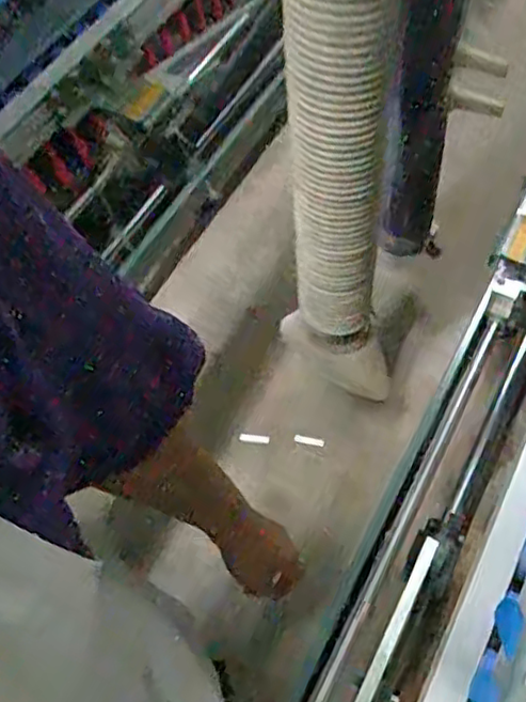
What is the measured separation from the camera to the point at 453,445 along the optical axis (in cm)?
132.4

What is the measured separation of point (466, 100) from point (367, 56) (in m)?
0.482

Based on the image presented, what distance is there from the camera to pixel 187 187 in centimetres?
175.0

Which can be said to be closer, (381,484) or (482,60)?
(482,60)

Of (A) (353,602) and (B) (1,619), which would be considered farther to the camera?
(A) (353,602)

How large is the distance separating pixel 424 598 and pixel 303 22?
950 mm

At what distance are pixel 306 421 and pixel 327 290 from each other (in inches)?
21.38

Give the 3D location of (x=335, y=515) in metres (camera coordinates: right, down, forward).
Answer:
(0.153, 0.340, 1.449)

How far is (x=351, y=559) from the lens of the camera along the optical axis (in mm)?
1417

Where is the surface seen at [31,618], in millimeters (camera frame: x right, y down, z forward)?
(-73, 85, 234)

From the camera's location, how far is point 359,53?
72.9 cm

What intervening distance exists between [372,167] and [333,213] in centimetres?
10.1

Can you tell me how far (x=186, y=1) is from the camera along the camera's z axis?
75.99 inches

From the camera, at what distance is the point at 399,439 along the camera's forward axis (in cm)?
138.4

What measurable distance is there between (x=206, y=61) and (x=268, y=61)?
0.219 metres

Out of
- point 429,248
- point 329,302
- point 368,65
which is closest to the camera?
point 368,65

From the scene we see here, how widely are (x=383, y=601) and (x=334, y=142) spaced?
2.844 ft

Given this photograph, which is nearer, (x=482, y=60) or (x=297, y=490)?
(x=482, y=60)

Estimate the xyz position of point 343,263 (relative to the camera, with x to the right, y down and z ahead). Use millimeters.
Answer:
(115, -125, 985)

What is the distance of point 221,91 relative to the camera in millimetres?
2009

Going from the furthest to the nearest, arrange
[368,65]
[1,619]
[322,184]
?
1. [322,184]
2. [368,65]
3. [1,619]

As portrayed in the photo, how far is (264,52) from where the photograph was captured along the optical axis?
6.293ft

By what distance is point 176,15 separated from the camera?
1931mm
